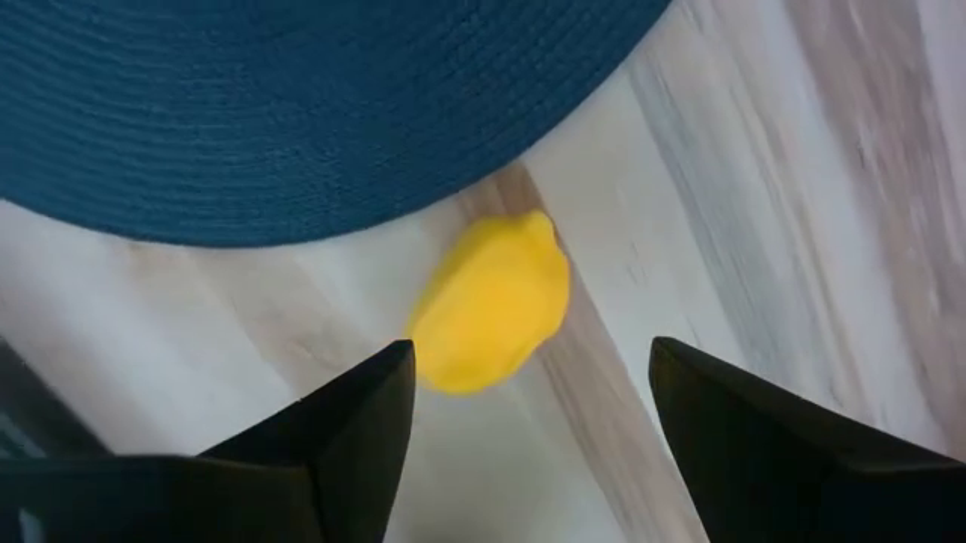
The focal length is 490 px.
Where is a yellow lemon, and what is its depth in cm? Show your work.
Pixel: (494, 306)
Opposite edges: (442, 258), (535, 350)
Size in pixels = √((535 − 442)² + (350 − 258)²) = 131 px
Actual size ≈ 4.2 cm
Distance = focal length × actual size ÷ size in pixels = 490 × 4.2 ÷ 131 = 15.7 cm
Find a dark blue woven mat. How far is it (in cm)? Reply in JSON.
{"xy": [289, 106], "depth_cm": 16.8}
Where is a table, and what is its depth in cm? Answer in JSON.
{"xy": [785, 227], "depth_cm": 17.8}
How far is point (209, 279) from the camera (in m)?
0.19
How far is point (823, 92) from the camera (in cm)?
16.2
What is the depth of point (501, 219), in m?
0.16
